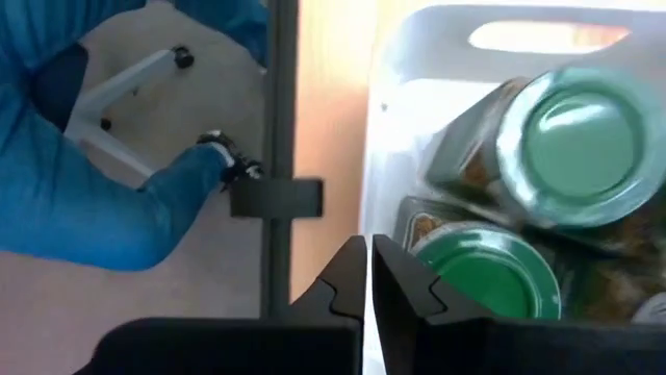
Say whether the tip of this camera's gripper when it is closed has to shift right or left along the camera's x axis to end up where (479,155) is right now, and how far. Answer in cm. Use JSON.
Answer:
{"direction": "right", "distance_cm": 3.6}

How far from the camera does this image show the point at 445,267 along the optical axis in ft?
0.332

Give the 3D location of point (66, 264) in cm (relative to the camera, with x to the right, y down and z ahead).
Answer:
(-85.7, 23.8, 106.4)

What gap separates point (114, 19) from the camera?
40.14 inches

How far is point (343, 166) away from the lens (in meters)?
0.207

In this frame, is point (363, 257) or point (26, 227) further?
point (26, 227)

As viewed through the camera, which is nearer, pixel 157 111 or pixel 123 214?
pixel 123 214

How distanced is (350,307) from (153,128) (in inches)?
44.52

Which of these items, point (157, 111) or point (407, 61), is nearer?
point (407, 61)

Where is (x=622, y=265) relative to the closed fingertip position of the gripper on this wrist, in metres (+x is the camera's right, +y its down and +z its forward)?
(0.093, 0.009, 0.011)

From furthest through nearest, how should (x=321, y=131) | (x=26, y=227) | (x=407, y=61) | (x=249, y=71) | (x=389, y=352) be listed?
(x=249, y=71)
(x=26, y=227)
(x=321, y=131)
(x=407, y=61)
(x=389, y=352)

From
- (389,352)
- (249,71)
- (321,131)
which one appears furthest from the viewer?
(249,71)

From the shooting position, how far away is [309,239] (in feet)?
0.695

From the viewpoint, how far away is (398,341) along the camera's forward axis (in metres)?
0.075

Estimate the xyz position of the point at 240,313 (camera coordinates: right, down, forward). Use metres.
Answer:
(-0.280, 0.368, 1.001)

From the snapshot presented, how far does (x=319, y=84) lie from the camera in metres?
0.206

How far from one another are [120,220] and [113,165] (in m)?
0.562

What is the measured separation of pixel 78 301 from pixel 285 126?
122.9cm

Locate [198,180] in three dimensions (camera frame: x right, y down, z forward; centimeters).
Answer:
(-29.6, -1.9, 73.0)

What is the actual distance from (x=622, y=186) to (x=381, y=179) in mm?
124

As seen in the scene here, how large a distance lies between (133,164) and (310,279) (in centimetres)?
93.7

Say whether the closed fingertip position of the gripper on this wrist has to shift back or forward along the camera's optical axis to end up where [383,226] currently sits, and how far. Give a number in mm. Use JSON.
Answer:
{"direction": "forward", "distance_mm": 95}

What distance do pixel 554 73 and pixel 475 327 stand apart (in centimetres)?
7.9

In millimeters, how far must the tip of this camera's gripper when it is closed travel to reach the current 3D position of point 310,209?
99

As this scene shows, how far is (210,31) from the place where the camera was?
990mm

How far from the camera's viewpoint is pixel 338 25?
202 mm

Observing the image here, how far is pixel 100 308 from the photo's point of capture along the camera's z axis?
105.8 centimetres
